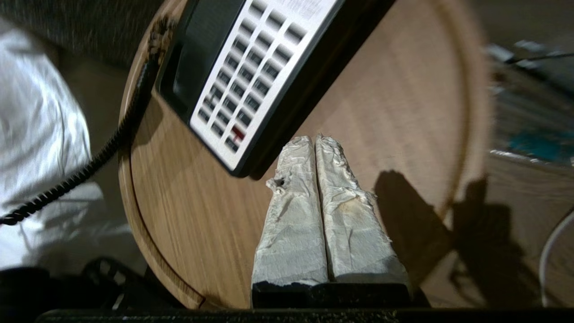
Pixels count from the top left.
Operator: Looking at this photo, what's the depth of the surface at (76, 24)?
Robot: 0.429 metres
Operator: Please determine how far apart the surface at (356, 148) and the surface at (158, 224) are.
Robot: 0.251 metres
Operator: Distance from the surface at (145, 181) to the surface at (76, 24)?
Robot: 0.278 metres
Operator: Please tell me the depth of the surface at (145, 181) as seen from the camera.
Robot: 0.361 metres
Operator: Need the closer of the surface at (90, 42) and the surface at (120, 204) to the camera.
Robot: the surface at (90, 42)
Operator: Farther one, the surface at (50, 71) or the surface at (356, 148)?
Robot: the surface at (50, 71)
